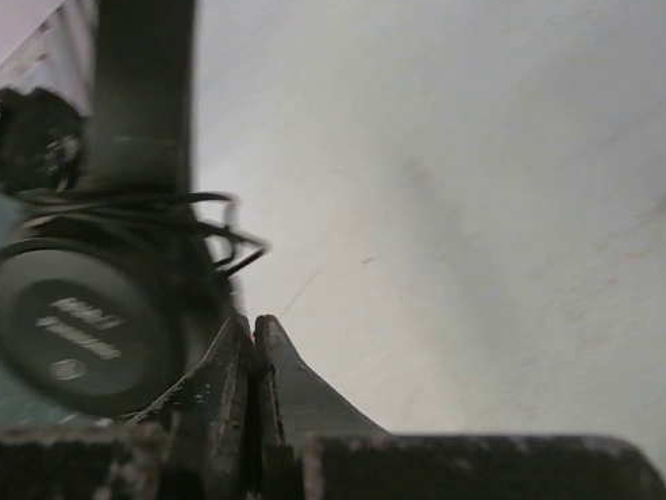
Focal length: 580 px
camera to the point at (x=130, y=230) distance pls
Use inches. Approx. 5.7 inches.
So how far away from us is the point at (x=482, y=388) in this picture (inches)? Approx. 14.0 inches.
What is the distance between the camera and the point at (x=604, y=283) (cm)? Approx. 34.6 centimetres.
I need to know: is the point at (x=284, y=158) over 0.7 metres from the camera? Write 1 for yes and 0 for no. 0
